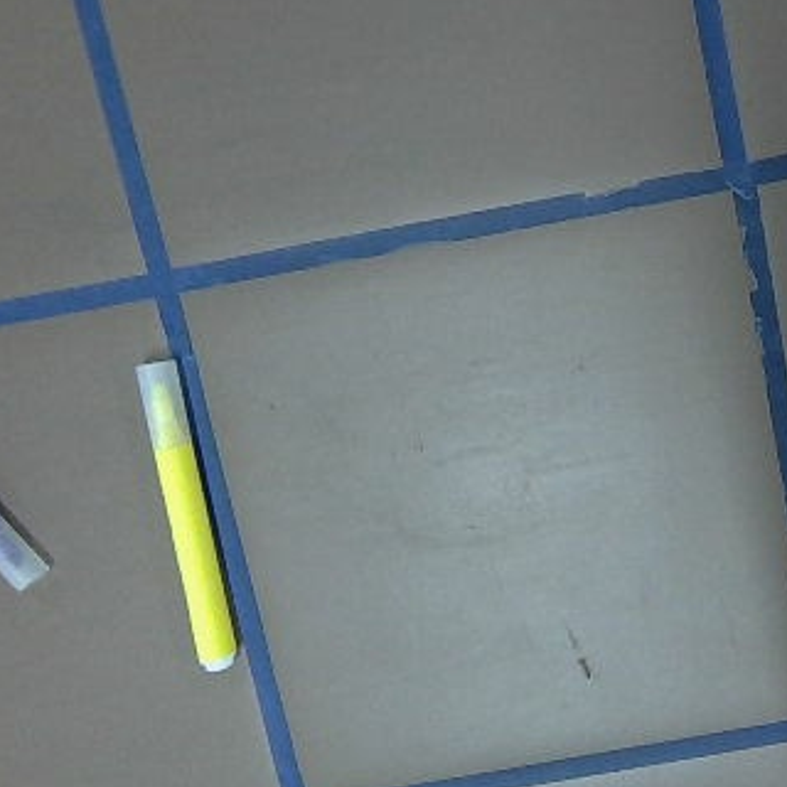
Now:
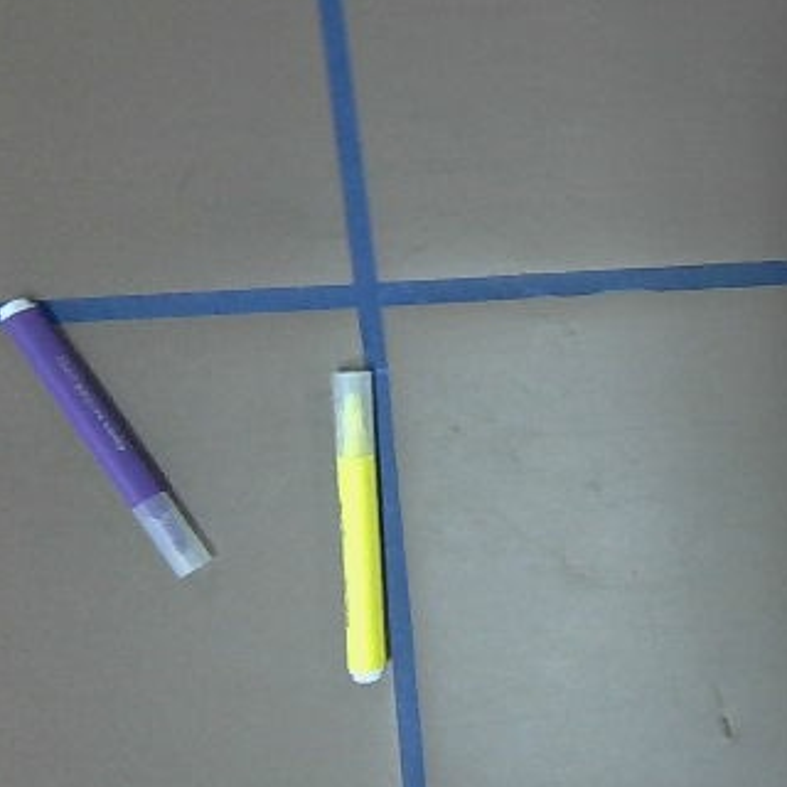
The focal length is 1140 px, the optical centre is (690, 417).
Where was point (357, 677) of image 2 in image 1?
[210, 666]
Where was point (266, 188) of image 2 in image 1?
[41, 185]
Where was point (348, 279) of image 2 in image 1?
[141, 269]
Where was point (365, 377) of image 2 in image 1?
[169, 366]
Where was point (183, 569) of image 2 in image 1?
[20, 582]
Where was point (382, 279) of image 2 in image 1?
[175, 265]
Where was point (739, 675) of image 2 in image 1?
[593, 615]
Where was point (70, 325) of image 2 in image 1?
out of view
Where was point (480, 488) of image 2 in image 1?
[306, 462]
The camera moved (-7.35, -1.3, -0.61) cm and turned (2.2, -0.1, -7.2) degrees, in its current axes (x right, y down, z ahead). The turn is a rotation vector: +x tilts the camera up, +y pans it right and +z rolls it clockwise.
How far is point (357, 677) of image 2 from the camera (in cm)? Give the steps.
Match in image 1: (210, 666)
Lens distortion: small
Corrected for the turn = (210, 666) rotated by (-2.2, 0.1, 7.2) degrees = (178, 649)
Shift in x = 178 - 357 = -179 px
Pixels from centre = 178 - 690 = -512 px
Depth = (focal length × move right - pixels from centre × move ahead) / shift = (1140 × (-7.35) - (-512) × (-0.61)) / (-179) = (-8379 - 312.32) / (-179) = -8691.32 / (-179) = 48.6 cm
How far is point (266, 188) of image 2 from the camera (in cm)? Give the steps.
Match in image 1: (41, 185)
Lens distortion: small
Corrected for the turn = (41, 185) rotated by (-2.2, 0.1, 7.2) degrees = (80, 152)
Shift in x = 80 - 266 = -186 px
Pixels from centre = 80 - 690 = -610 px
Depth = (focal length × move right - pixels from centre × move ahead) / shift = (1140 × (-7.35) - (-610) × (-0.61)) / (-186) = (-8379 - 372.1) / (-186) = -8751.1 / (-186) = 47.0 cm
